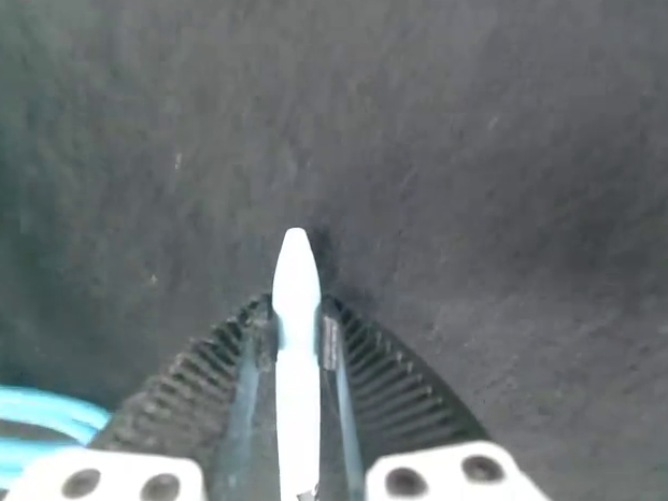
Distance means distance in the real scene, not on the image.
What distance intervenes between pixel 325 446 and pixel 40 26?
5.25 inches

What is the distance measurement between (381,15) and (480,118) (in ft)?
0.097

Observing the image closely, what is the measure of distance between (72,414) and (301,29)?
130 millimetres

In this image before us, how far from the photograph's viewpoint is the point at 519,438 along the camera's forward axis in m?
0.153

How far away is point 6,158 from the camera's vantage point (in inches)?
4.49

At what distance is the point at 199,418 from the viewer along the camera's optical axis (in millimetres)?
87

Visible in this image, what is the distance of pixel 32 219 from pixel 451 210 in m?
0.104

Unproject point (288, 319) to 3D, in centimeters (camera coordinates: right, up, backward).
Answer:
(-1.1, -1.7, -12.0)

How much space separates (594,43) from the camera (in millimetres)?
95

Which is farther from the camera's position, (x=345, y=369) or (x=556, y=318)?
(x=556, y=318)

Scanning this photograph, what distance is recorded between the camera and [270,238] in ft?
0.399

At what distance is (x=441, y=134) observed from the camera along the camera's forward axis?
0.106m

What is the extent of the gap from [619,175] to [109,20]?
11.3 centimetres

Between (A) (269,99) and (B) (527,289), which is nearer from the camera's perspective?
(A) (269,99)

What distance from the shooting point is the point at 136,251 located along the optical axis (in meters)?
0.125

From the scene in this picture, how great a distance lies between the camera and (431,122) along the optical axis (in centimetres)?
10.5

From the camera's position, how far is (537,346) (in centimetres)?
13.4

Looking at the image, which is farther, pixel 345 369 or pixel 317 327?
pixel 317 327

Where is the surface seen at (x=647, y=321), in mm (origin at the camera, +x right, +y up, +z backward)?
(80, -18, -128)

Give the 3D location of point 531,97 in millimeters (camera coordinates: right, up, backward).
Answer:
(41, 32, -101)
